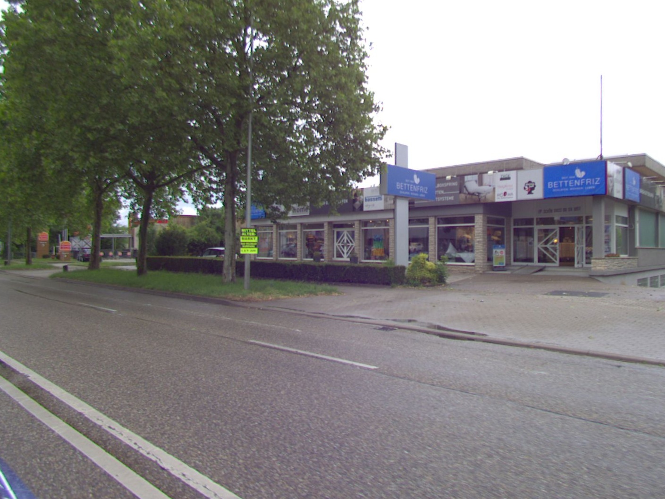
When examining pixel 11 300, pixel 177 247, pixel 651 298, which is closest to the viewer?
pixel 651 298

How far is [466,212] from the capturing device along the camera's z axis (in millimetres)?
24991

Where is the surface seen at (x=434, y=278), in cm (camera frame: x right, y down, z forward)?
(417, 114, 1876)

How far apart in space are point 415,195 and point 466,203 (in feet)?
19.1

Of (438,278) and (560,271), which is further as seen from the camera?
(560,271)

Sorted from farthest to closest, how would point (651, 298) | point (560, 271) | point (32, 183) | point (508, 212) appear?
point (508, 212)
point (560, 271)
point (32, 183)
point (651, 298)

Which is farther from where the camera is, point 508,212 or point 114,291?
point 508,212

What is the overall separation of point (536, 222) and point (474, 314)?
1648 centimetres

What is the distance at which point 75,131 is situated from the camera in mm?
16316

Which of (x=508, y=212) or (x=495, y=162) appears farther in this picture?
(x=495, y=162)

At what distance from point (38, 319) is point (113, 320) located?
163 cm

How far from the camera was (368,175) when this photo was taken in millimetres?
18383

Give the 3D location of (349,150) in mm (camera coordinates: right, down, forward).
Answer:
(627, -3493, 17001)

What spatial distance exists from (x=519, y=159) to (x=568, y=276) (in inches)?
635

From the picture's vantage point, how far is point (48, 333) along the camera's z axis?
30.2 feet

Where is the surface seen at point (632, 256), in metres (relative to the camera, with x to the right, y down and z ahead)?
(16.32, 0.36, 24.37)

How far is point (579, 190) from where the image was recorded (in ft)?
67.1

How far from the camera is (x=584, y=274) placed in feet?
73.9

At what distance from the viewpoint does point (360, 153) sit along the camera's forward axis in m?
17.1

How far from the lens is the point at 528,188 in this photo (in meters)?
22.2

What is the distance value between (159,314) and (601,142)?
63.2 ft

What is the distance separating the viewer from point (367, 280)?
18.8m

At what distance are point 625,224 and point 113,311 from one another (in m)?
25.0
